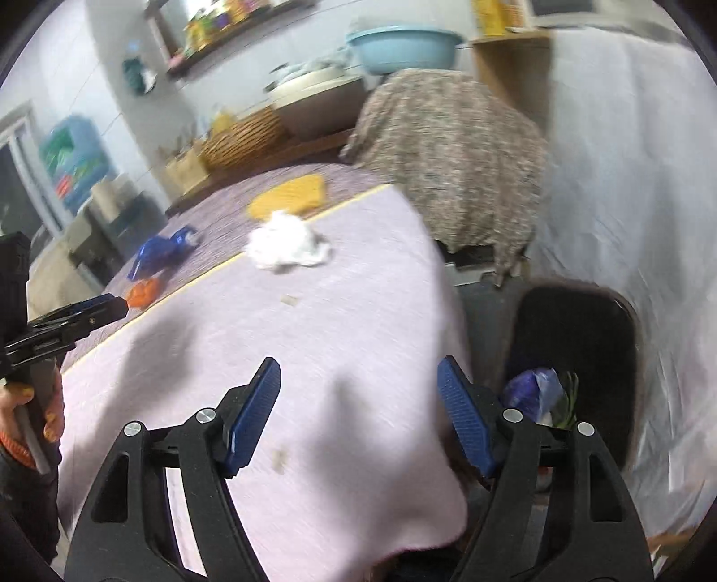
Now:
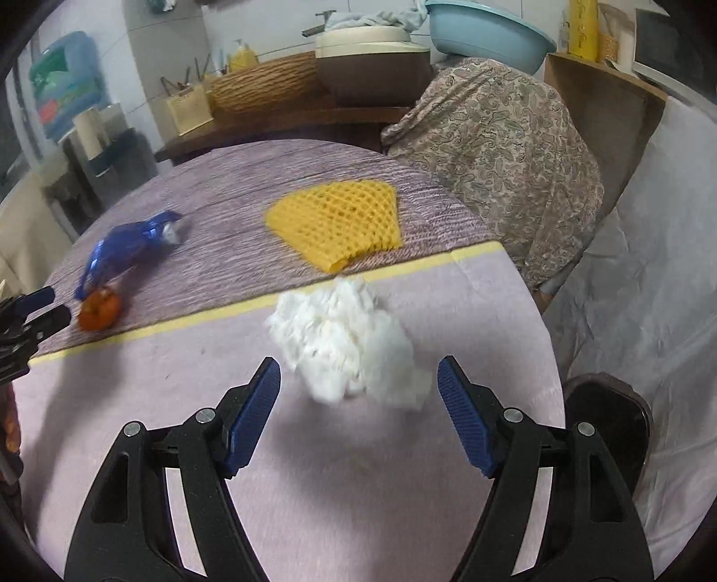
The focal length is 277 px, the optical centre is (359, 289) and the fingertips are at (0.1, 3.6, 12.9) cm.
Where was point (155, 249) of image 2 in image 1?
[181, 251]
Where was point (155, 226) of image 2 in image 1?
[180, 235]
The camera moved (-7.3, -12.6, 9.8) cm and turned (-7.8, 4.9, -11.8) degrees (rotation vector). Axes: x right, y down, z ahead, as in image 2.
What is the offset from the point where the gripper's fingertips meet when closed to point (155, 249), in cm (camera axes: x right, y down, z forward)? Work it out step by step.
Same point in image 1: (181, 251)
Lens distortion: too large to triangulate
Depth by eye ≈ 22.8 cm
Right of the camera ≈ -21.2 cm
Down from the camera ≈ -4.2 cm
From the fingertips = (right, down, depth) − fingertips = (-21.2, -4.2, 22.8) − (0.1, 3.6, 12.9) = (-21.3, -7.8, 9.9) cm
Between the fingers? no
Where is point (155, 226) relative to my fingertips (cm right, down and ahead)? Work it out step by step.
Same point in image 1: (180, 235)
Lens distortion: too large to triangulate
Depth by eye ≈ 22.2 cm
Right of the camera ≈ -20.9 cm
Down from the camera ≈ -6.5 cm
From the fingertips = (right, down, depth) − fingertips = (-20.9, -6.5, 22.2) − (0.1, 3.6, 12.9) = (-21.0, -10.1, 9.3) cm
Between the fingers? no
